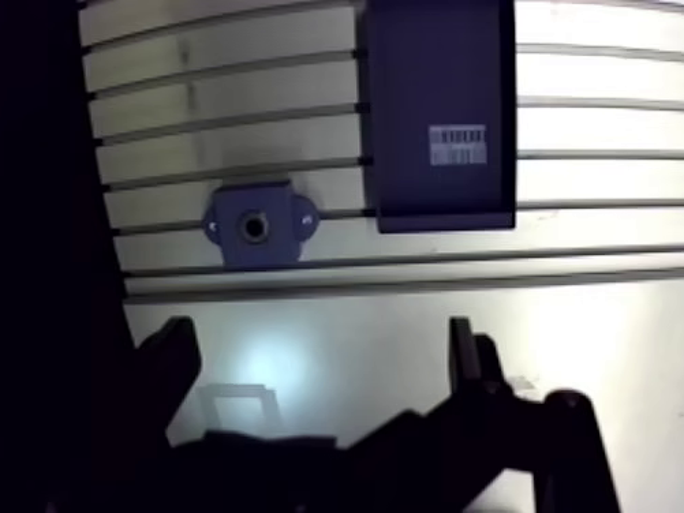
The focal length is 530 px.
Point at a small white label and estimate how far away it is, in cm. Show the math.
Location: (455, 139)
Endpoints: (431, 146), (485, 144)
Apparent size = sqrt((485 - 431)^2 + (146 - 144)^2) = 54 px
True size: about 5.0 cm
Depth = focal length * true size / apparent size = 530 * 5.0 / 54 = 49.1 cm
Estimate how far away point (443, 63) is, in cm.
43.7
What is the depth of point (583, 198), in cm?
49.1
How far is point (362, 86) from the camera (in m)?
0.45
